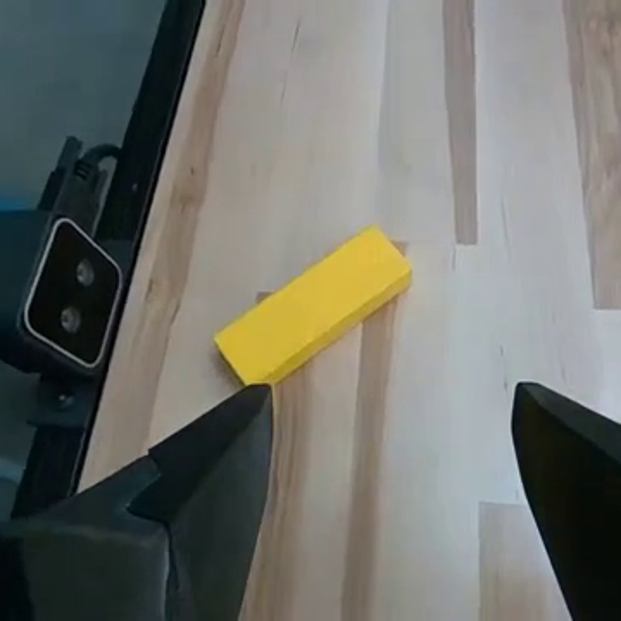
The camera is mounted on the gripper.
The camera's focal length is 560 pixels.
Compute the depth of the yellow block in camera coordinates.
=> 0.205 m.
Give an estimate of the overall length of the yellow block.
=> 0.076 m.
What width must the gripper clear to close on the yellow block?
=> 0.028 m.
